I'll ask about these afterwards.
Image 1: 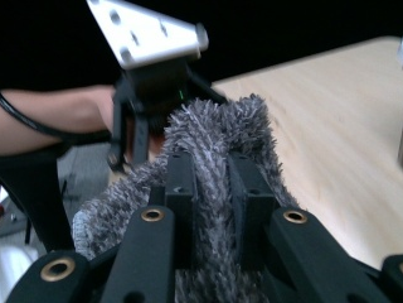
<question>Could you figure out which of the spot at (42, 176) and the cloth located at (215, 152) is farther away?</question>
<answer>the spot at (42, 176)</answer>
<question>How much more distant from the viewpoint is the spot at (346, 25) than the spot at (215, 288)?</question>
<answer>39.7 inches</answer>
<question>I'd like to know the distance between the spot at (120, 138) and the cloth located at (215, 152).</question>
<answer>4.7 inches</answer>
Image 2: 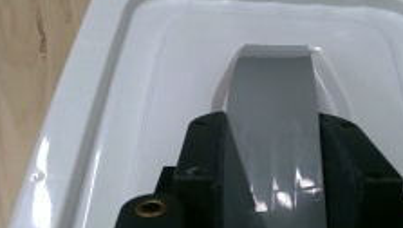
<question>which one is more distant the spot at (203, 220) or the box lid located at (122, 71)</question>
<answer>the box lid located at (122, 71)</answer>
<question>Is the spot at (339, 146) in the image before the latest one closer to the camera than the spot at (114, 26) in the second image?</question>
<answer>no</answer>
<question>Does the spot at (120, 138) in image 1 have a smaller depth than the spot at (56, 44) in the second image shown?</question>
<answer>yes</answer>
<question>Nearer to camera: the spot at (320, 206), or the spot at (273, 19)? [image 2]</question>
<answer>the spot at (320, 206)</answer>
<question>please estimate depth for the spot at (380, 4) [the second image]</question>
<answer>7.2 inches</answer>
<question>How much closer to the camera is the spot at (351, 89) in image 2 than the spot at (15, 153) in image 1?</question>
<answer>8.4 inches</answer>
